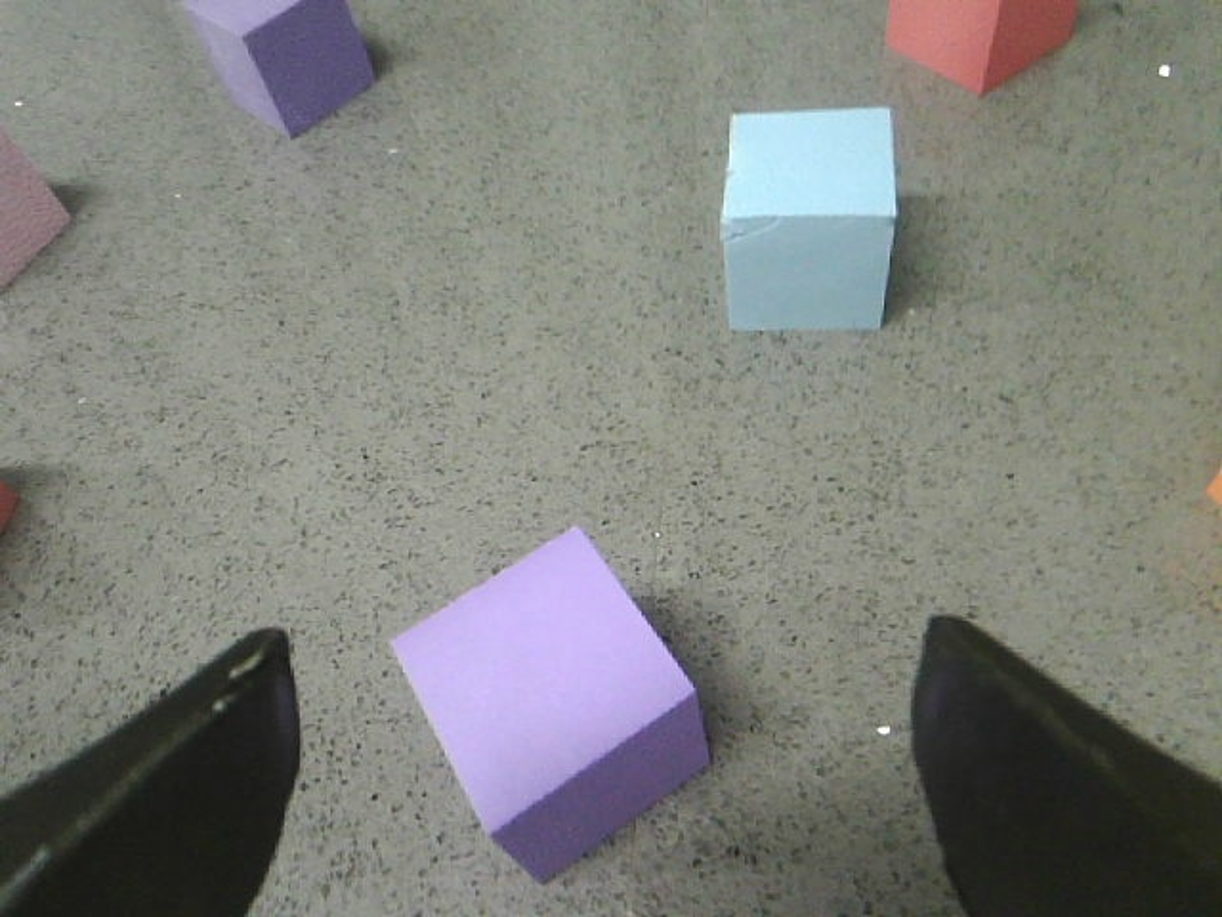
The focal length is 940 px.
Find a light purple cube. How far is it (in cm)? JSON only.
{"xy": [550, 698], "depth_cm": 24.2}
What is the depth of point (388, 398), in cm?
38.7
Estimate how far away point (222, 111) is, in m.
0.53
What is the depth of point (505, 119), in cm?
48.6
